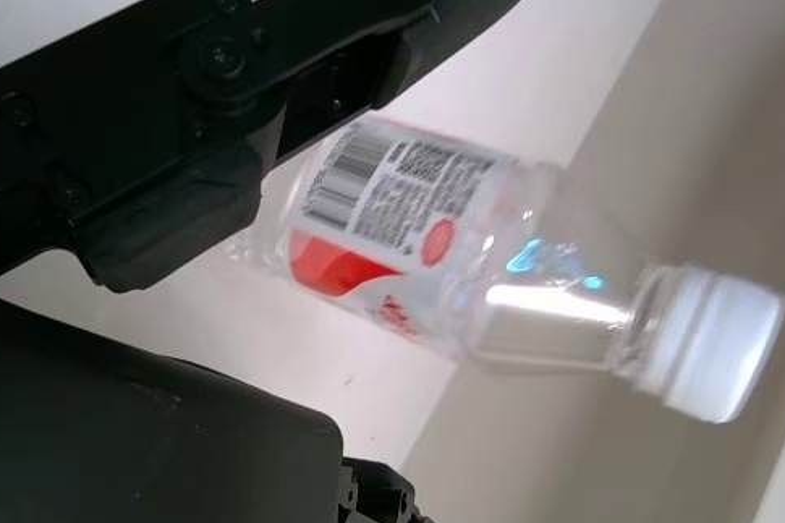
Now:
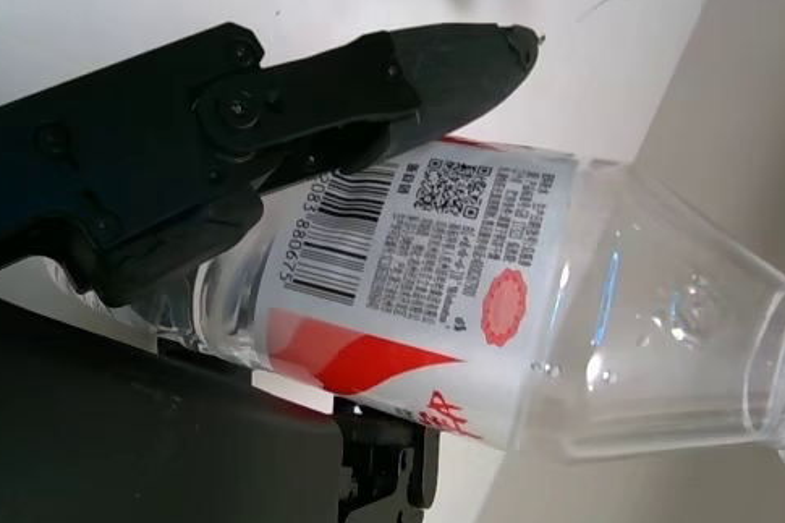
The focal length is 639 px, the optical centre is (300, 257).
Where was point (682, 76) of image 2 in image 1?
[648, 48]
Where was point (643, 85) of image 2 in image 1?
[613, 53]
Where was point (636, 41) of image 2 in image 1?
[613, 11]
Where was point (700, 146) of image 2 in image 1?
[655, 114]
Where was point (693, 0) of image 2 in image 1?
out of view
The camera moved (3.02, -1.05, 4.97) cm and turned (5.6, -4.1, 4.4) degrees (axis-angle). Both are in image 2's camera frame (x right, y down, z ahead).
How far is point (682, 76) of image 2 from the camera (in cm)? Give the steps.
In image 1: (648, 48)
Lens distortion: small
Corrected for the turn = (648, 48) rotated by (-5.6, 4.1, -4.4) degrees = (683, 80)
Disparity in y = 80 − 76 = 4 px, too small to triangulate
Depth ≈ 67.2 cm
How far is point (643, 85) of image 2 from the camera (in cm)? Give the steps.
In image 1: (613, 53)
Lens distortion: small
Corrected for the turn = (613, 53) rotated by (-5.6, 4.1, -4.4) degrees = (647, 89)
Disparity in x = 647 − 643 = 4 px, too small to triangulate
Depth ≈ 58.5 cm
